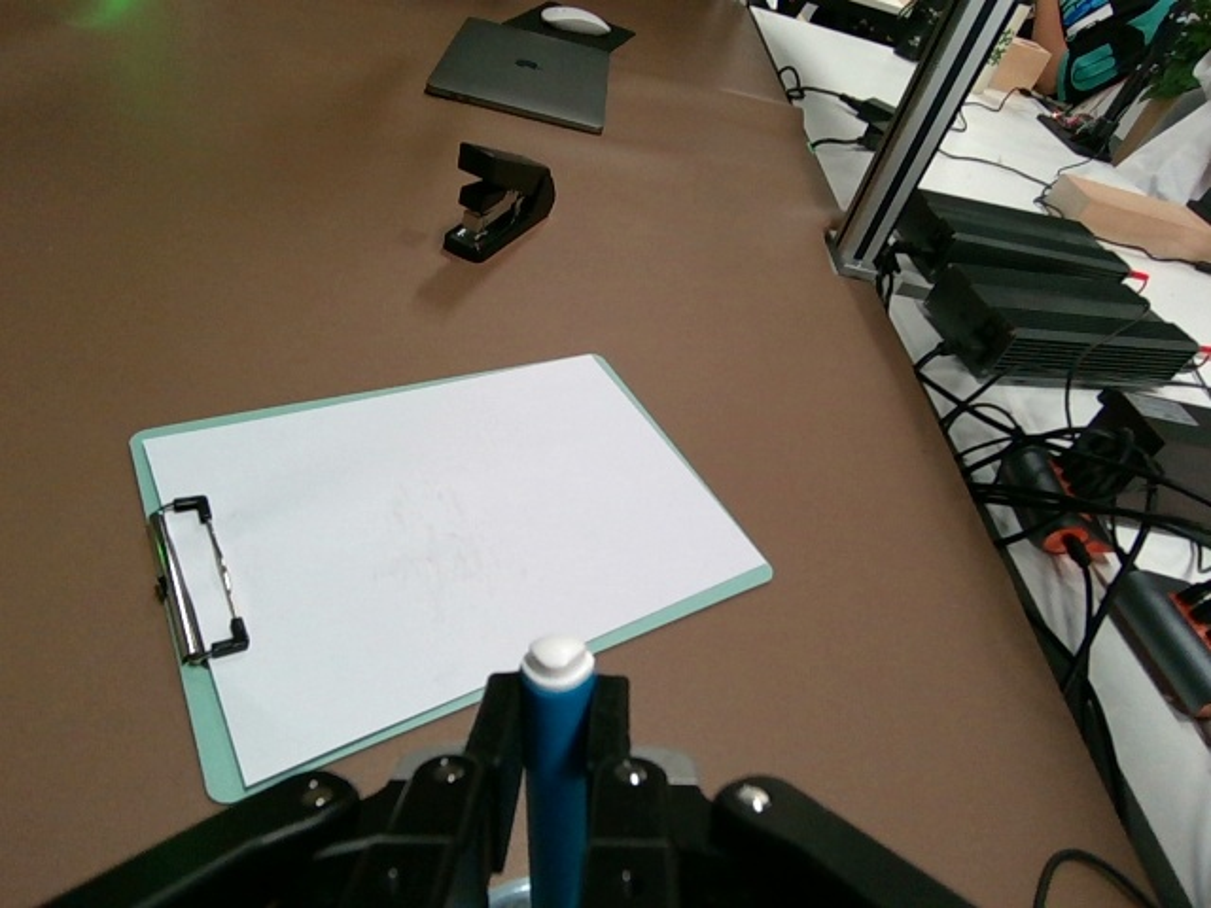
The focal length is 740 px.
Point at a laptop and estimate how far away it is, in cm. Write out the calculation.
Position in the image: (502, 67)
Edge pixels: (445, 54), (605, 92)
Span in the image = sqrt((605 - 445)^2 + (92 - 54)^2) = 164 px
Physical span ≈ 20.7 cm
Distance = focal length * physical span / span in the image = 740 * 20.7 / 164 = 93.4 cm
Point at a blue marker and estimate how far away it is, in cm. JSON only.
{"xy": [557, 666], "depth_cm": 14.1}
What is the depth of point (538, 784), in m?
0.150
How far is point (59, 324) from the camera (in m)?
0.449
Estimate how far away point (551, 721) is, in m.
0.143
